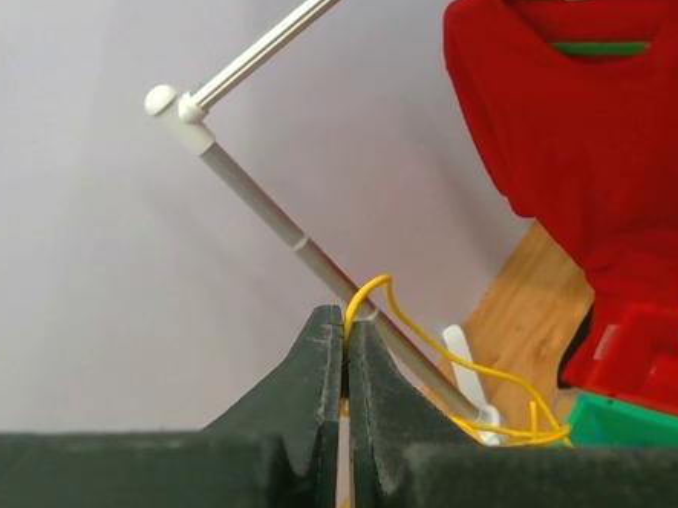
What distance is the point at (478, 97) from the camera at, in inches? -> Roughly 29.9 in.
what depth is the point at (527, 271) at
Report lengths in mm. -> 969 mm or so.
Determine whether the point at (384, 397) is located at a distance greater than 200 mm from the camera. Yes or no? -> no
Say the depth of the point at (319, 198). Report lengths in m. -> Looks like 0.824 m.
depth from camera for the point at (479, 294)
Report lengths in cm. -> The camera is 99.1 cm from the point at (479, 294).
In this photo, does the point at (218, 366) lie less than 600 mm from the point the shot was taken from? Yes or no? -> no
